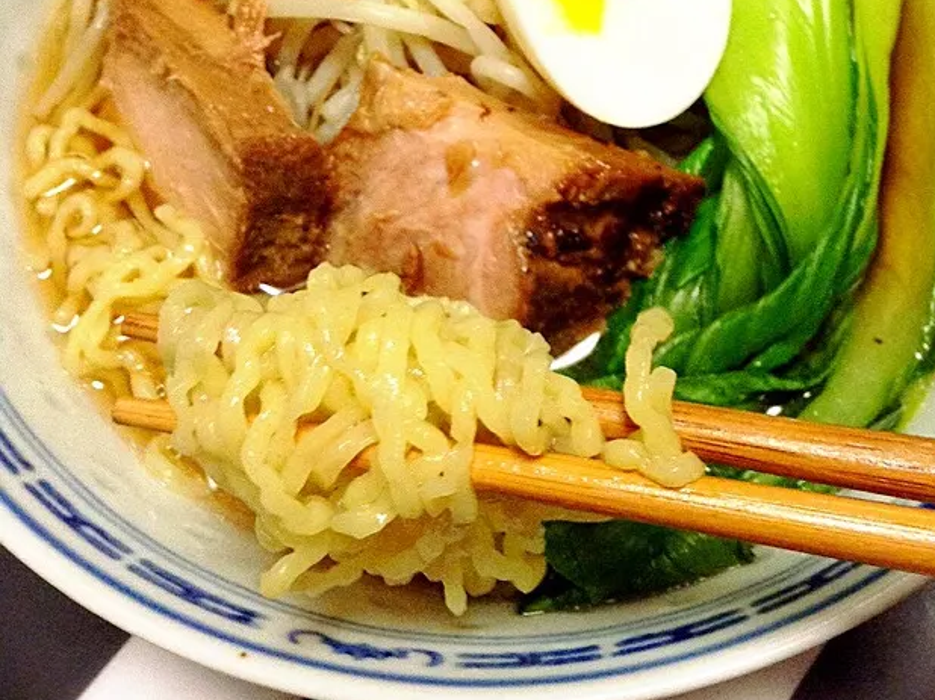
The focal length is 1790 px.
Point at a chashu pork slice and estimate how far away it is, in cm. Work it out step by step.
Location: (497, 203)
Opposite edges: (333, 151), (654, 254)
Size in the image = sqrt((654 - 333)^2 + (254 - 151)^2) = 337 px
Physical size ≈ 5.3 cm
Depth = focal length * physical size / size in the image = 1790 * 5.3 / 337 = 28.2 cm
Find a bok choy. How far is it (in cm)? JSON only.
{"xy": [814, 144], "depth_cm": 28.9}
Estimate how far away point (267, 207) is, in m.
0.28
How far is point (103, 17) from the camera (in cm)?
30.7
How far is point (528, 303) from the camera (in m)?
0.28
